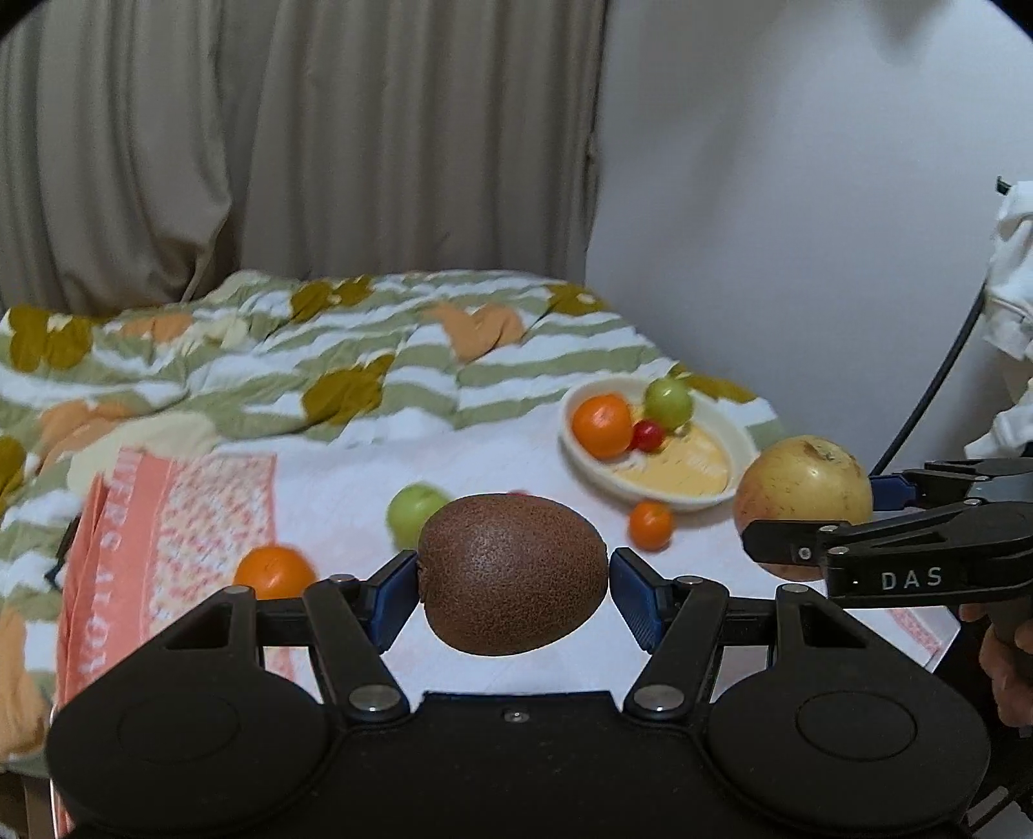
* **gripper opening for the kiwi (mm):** 56
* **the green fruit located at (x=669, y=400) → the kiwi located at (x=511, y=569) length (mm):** 386
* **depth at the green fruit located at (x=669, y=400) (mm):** 473
